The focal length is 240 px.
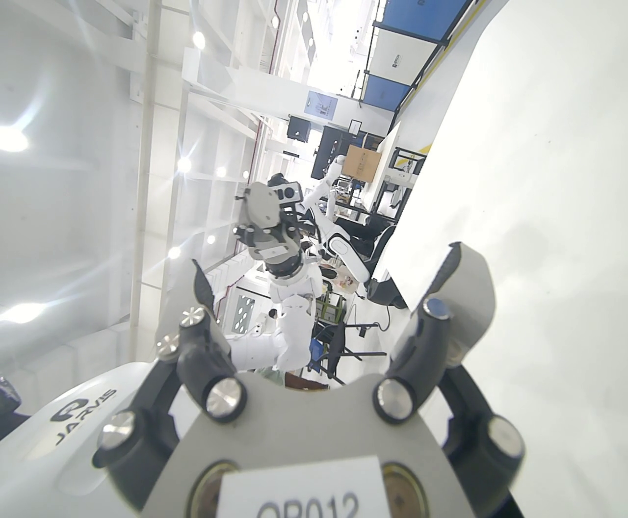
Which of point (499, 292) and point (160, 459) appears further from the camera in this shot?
point (499, 292)

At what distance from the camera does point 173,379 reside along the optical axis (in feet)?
0.243

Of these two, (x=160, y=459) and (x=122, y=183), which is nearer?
(x=160, y=459)

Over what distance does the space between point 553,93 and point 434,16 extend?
3591 millimetres

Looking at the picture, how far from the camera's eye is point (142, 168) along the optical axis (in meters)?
3.144

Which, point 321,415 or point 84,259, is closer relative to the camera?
point 321,415

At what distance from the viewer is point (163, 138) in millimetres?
3196

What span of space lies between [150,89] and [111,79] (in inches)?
17.49

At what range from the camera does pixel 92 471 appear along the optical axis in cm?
24.0

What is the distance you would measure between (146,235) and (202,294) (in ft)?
14.062

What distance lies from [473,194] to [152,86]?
4.301m

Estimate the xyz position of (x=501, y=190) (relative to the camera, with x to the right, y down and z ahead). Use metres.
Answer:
(0.228, -0.069, 0.276)

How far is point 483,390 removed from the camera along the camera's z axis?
0.209 meters

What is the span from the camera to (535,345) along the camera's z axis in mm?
179

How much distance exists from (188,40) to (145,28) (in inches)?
20.09

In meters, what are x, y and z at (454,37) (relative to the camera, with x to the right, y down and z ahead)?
(1.617, -2.477, 2.632)

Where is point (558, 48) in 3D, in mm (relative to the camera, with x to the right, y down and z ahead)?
(274, -225, 250)

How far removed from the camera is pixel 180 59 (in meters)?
3.020

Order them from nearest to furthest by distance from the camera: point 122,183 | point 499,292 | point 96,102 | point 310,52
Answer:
point 499,292 < point 96,102 < point 122,183 < point 310,52

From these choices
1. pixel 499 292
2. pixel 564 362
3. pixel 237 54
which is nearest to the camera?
pixel 564 362

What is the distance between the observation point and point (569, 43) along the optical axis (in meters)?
0.236

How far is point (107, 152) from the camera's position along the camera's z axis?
2.808 m

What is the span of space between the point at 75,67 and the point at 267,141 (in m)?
3.441
